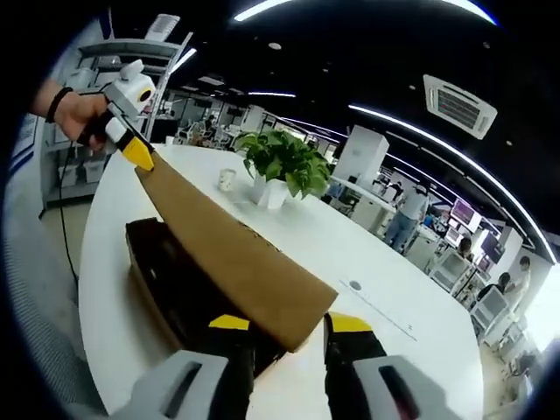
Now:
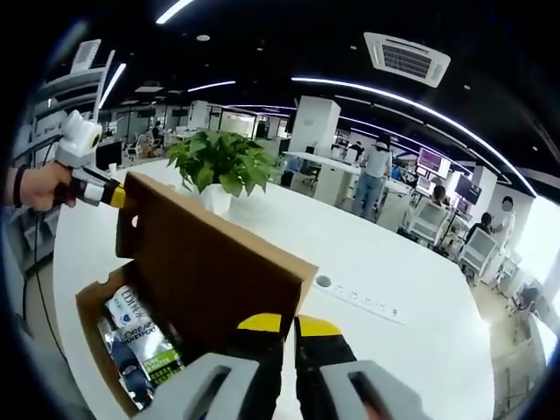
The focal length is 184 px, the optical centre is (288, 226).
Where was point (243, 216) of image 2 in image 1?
[290, 217]
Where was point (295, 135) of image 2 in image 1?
[341, 162]
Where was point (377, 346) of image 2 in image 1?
[392, 349]
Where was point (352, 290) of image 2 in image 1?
[377, 299]
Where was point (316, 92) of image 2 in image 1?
[369, 124]
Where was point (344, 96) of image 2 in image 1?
[394, 134]
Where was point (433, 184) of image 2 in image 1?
[461, 236]
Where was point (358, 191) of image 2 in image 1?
[390, 229]
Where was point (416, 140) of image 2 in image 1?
[454, 191]
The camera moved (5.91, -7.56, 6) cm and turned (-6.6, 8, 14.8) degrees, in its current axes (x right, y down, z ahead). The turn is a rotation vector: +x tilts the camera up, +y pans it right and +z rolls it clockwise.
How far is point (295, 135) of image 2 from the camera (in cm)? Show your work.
Match in image 1: (341, 162)
Lens distortion: too large to triangulate
Depth ≈ 488.1 cm
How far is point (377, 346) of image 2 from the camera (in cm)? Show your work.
Match in image 1: (392, 349)
Lens distortion: too large to triangulate
Depth ≈ 29.3 cm
